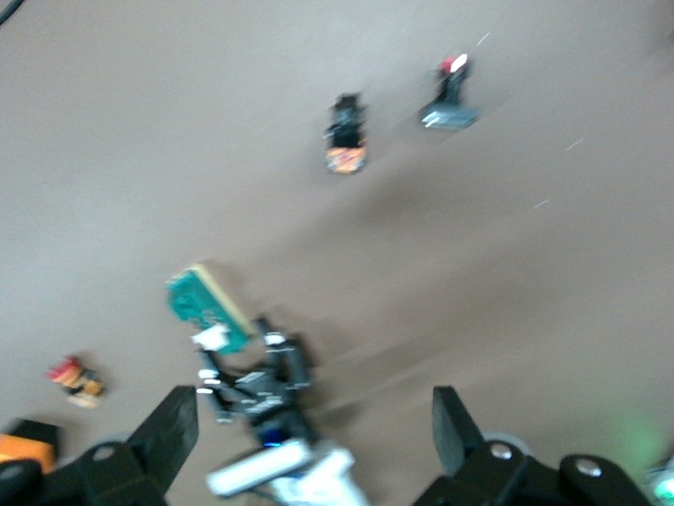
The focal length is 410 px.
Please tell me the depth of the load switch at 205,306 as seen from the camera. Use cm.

48.9 cm, roughly.

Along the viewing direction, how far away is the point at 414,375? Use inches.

Approximately 21.7 in.

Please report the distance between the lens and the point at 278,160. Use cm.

Somewhere near 45.2 cm.

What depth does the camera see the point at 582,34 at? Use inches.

Maybe 15.0 in.

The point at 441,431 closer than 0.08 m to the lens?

no

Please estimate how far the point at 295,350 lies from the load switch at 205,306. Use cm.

It comes to 12.8 cm.

